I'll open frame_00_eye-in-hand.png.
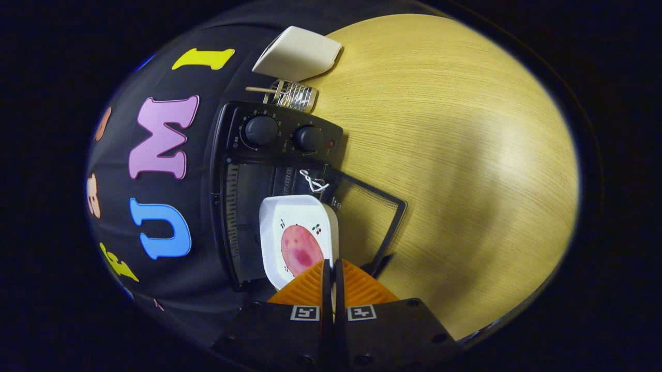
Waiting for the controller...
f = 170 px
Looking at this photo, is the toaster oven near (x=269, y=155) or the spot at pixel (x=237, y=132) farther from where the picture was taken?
toaster oven near (x=269, y=155)
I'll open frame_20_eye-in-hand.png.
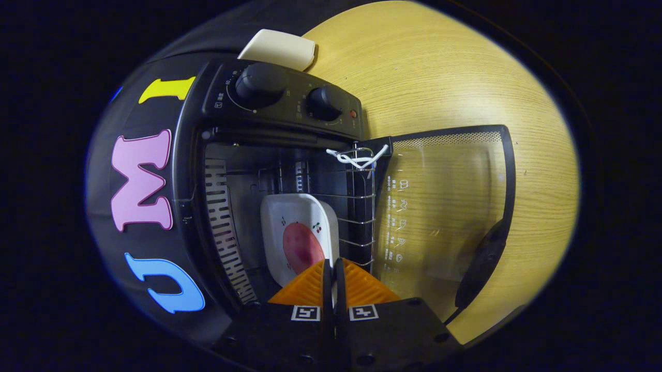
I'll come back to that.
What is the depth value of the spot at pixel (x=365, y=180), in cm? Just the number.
15.8
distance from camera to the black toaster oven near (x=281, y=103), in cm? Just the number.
10.0
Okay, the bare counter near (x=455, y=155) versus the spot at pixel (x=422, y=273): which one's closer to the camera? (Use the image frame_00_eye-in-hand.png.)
bare counter near (x=455, y=155)
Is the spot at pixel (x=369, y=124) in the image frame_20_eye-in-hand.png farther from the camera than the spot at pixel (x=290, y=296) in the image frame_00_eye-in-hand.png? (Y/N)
Y.
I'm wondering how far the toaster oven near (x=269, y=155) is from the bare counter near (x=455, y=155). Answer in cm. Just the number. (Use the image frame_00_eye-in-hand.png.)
20.4
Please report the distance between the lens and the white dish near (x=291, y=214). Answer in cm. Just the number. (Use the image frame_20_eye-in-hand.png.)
19.4
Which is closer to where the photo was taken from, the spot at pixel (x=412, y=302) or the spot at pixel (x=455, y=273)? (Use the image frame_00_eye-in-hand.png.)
spot at pixel (x=412, y=302)
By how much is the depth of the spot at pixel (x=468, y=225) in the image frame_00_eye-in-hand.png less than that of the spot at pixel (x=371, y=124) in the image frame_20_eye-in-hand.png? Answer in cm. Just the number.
5.5
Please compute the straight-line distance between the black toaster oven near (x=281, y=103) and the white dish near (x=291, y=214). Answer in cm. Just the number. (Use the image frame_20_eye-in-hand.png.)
14.0
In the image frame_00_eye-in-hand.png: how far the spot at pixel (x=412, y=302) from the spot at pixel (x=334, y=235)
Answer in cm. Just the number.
9.5
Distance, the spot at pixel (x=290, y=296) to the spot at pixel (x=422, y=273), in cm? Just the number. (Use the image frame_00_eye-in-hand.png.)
16.6
